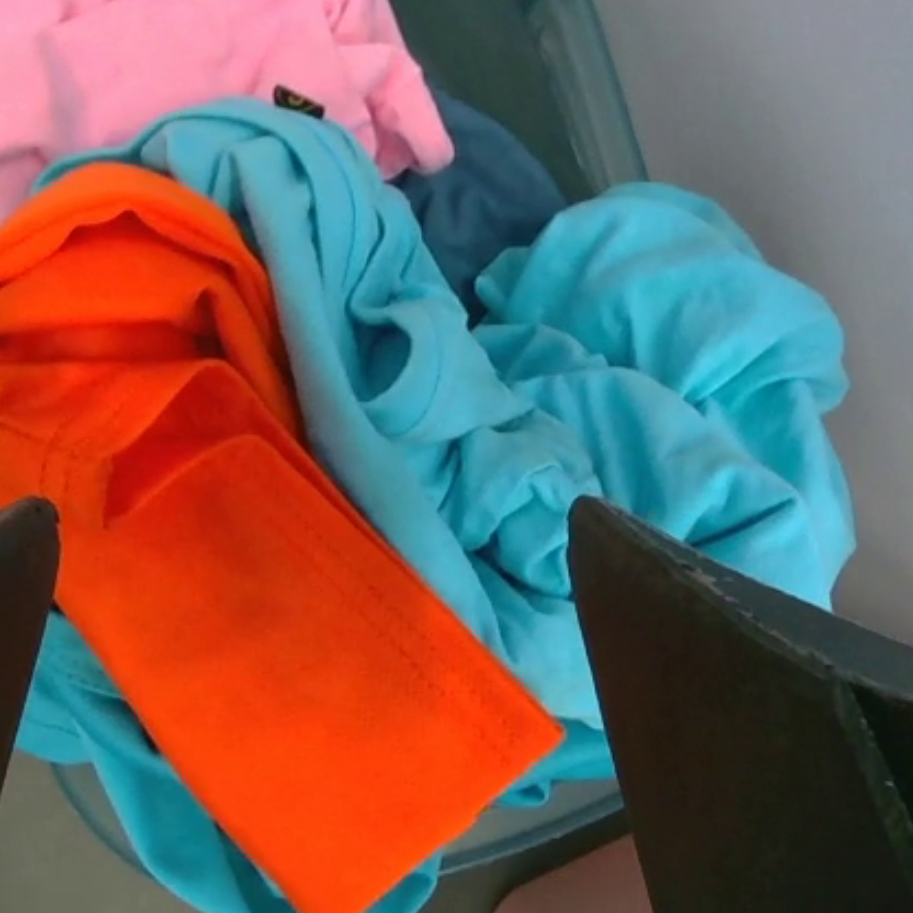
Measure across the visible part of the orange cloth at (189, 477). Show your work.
True size ≈ 16.8 cm
Edge pixels: (3, 228), (456, 832)
Size in pixels = √((456 - 3)² + (832 - 228)²) = 755 px
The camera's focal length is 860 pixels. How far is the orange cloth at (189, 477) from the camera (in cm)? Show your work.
Depth = focal length · true size / size in pixels = 860 · 16.8 / 755 = 19.1 cm
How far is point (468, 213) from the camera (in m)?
0.351
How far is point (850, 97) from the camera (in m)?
0.325
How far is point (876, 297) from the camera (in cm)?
34.1
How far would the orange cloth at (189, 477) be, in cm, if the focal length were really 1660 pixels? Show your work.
Depth = focal length · true size / size in pixels = 1660 · 16.8 / 755 = 36.9 cm
